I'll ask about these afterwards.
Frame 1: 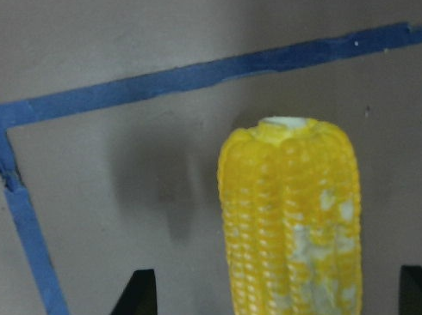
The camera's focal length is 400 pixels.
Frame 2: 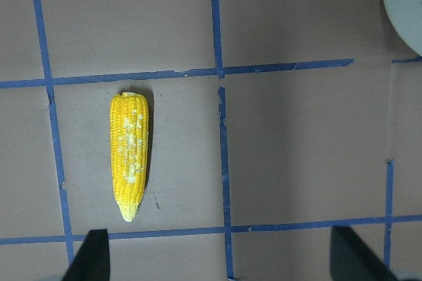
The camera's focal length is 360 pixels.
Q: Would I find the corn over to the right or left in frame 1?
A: Right
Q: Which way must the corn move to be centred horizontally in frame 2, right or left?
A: Right
